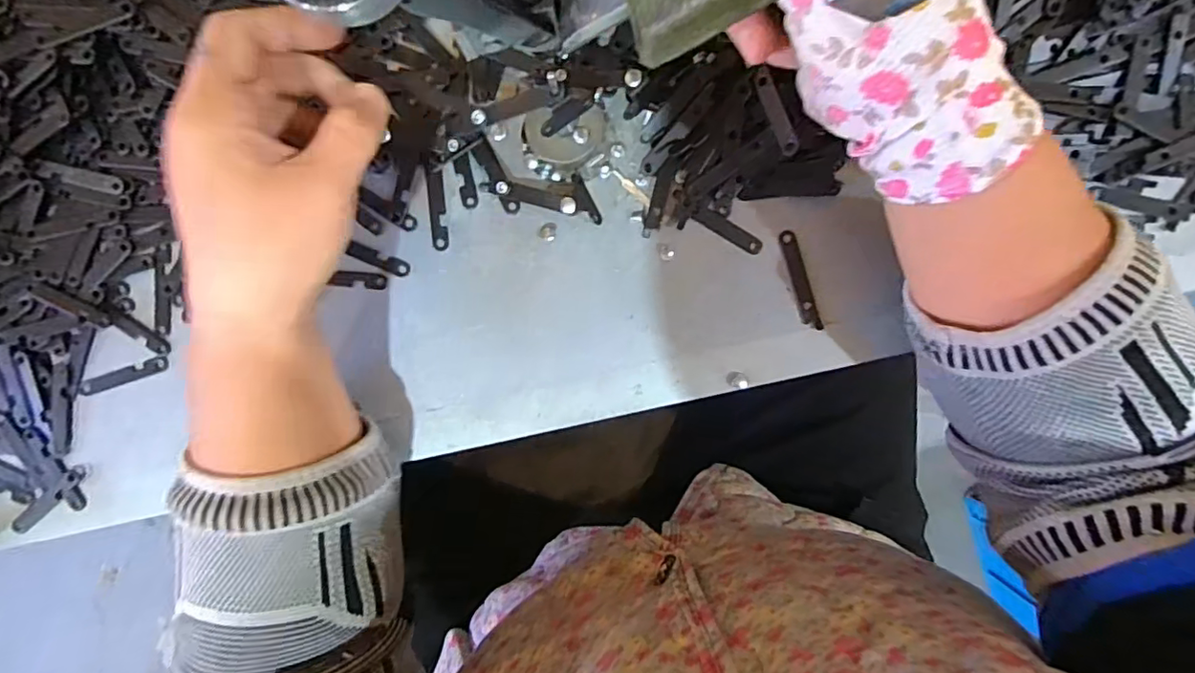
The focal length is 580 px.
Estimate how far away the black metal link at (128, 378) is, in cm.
31.7
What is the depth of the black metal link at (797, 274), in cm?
30.4
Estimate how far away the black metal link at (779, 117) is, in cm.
28.3
